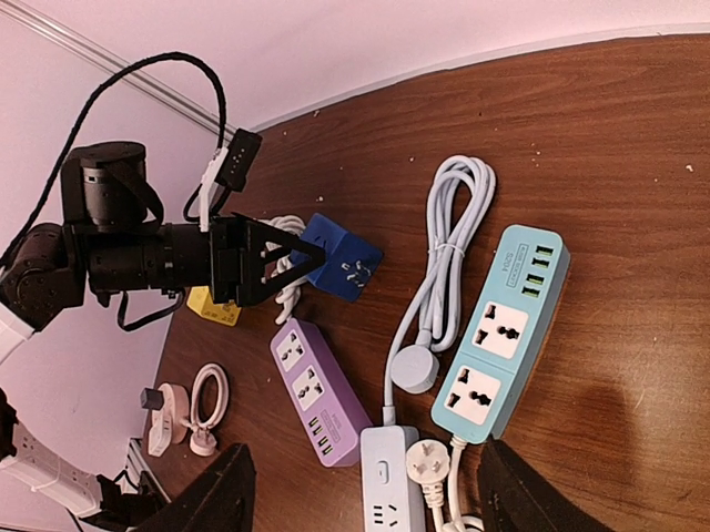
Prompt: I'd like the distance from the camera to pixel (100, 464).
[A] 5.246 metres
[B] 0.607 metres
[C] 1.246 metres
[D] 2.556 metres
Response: [B]

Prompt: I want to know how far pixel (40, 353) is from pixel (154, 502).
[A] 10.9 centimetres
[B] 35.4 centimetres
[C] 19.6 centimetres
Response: [B]

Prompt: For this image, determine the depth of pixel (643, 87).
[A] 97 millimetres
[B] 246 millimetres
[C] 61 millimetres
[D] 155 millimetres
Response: [B]

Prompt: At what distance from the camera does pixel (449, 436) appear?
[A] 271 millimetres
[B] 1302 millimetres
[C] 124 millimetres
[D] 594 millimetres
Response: [A]

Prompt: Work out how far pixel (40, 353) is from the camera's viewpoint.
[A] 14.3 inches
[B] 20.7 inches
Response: [B]

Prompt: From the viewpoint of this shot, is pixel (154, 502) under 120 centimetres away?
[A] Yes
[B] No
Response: [A]

